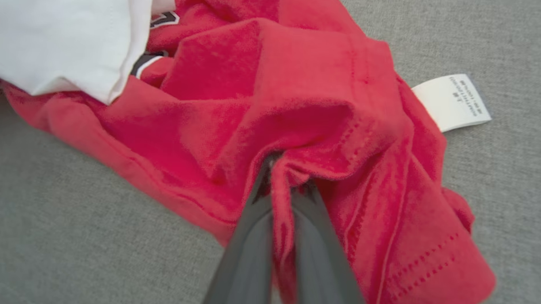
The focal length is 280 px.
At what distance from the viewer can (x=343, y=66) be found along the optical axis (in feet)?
0.327

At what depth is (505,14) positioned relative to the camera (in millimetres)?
161

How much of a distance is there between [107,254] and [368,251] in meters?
0.125

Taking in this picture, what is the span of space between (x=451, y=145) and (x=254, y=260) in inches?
4.32

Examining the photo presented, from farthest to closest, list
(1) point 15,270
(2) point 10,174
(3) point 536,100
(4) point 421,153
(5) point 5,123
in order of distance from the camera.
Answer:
(5) point 5,123
(2) point 10,174
(1) point 15,270
(3) point 536,100
(4) point 421,153

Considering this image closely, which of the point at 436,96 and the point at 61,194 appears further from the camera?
the point at 61,194

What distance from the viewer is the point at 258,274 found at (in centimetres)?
6.2

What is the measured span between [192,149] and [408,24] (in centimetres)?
14.7

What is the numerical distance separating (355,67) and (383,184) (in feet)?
0.139

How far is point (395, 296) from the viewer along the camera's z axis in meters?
0.089

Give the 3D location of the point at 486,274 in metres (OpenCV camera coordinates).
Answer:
(0.064, 0.037, 0.084)

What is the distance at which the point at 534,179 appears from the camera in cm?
11.4

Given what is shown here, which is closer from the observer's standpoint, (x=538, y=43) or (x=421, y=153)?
(x=421, y=153)

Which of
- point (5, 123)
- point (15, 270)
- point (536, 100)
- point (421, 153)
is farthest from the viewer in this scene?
point (5, 123)

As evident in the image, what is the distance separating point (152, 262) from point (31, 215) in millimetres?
87

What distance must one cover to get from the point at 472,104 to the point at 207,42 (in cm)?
13.0

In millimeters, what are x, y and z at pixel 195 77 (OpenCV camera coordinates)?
(-37, -38, 141)

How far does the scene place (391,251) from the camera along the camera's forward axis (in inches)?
3.52

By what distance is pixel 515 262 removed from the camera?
0.104m

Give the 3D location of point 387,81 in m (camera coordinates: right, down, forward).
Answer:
(0.042, -0.025, 0.100)

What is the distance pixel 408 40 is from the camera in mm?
161

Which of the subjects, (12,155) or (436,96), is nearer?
(436,96)

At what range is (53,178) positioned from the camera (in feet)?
0.548
